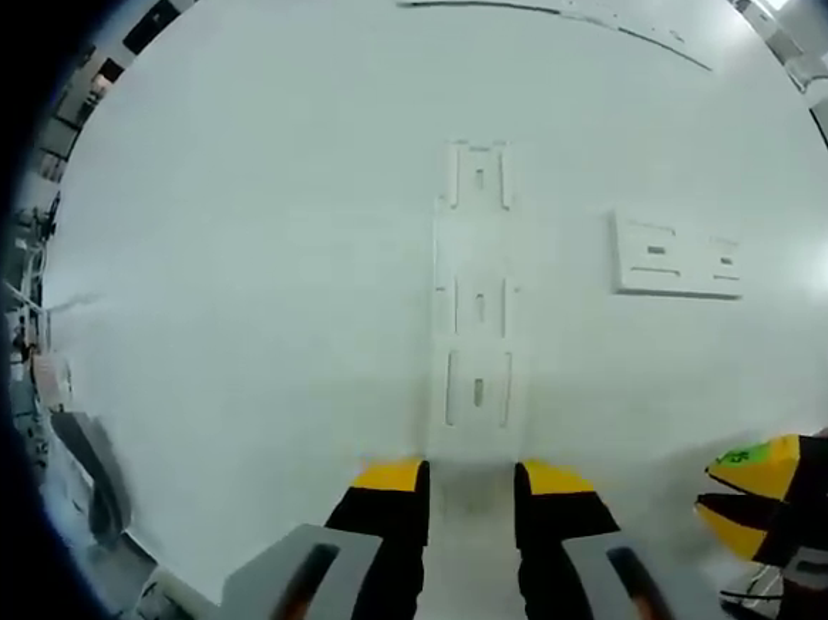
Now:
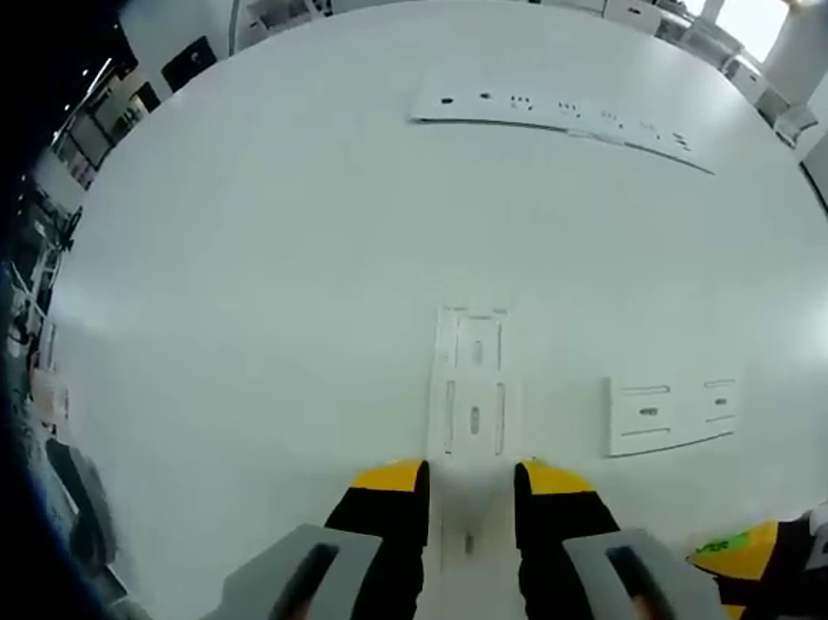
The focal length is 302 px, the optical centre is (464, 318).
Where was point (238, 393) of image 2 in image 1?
[238, 263]
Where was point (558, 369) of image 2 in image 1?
[566, 198]
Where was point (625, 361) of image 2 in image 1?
[630, 200]
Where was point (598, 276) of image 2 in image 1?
[597, 124]
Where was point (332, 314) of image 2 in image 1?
[336, 163]
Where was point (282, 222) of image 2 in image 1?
[278, 101]
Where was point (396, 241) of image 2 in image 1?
[397, 94]
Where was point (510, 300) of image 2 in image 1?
[514, 137]
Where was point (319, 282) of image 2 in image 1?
[321, 138]
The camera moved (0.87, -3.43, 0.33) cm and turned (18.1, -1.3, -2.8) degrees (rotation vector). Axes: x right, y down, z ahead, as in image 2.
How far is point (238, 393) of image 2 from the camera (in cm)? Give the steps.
Match in image 1: (238, 263)
Lens distortion: too large to triangulate
Estimated depth ≈ 12.5 cm
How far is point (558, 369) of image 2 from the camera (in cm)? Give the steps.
Match in image 1: (566, 198)
Lens distortion: too large to triangulate
Estimated depth ≈ 13.1 cm
